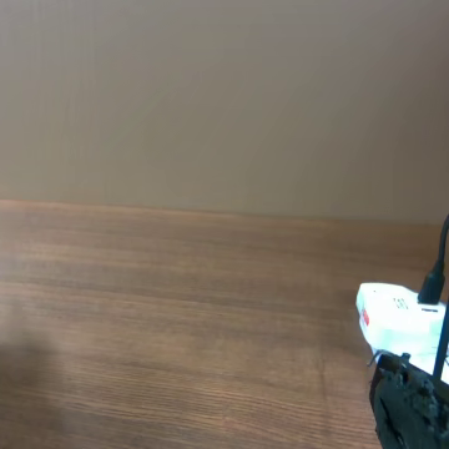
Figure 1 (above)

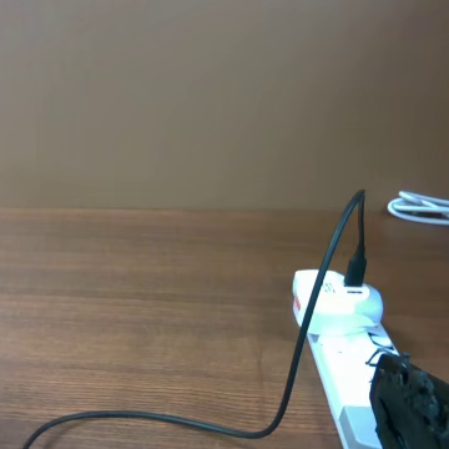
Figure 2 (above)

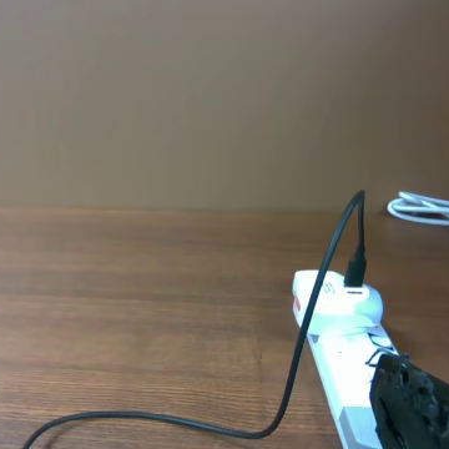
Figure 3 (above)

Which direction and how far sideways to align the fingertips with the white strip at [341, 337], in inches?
5.3 inches to the right
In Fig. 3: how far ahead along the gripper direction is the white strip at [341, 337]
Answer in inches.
7.6 inches
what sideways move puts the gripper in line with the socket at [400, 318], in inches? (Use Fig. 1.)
6.9 inches to the right
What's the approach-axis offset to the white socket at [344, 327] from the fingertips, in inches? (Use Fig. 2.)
7.8 inches
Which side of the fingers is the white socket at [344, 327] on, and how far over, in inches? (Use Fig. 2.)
5.4 inches to the right
